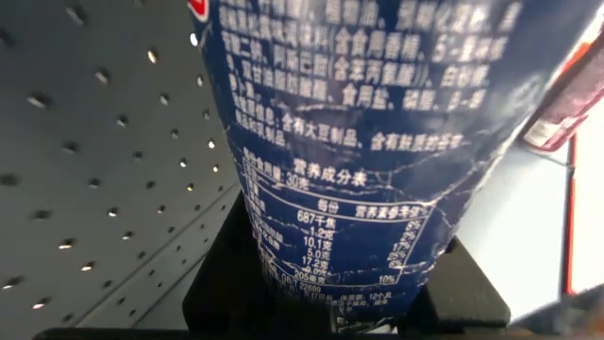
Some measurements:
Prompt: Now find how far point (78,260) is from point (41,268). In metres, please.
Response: Roughly 0.017 m.

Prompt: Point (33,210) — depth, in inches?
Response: Roughly 4.9 in.

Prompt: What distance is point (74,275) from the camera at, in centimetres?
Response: 15.9 cm or so.

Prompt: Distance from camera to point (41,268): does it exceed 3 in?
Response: Yes.

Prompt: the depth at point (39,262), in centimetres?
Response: That's 13.9 cm.

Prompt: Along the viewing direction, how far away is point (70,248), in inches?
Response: The camera is 5.9 in from point (70,248).

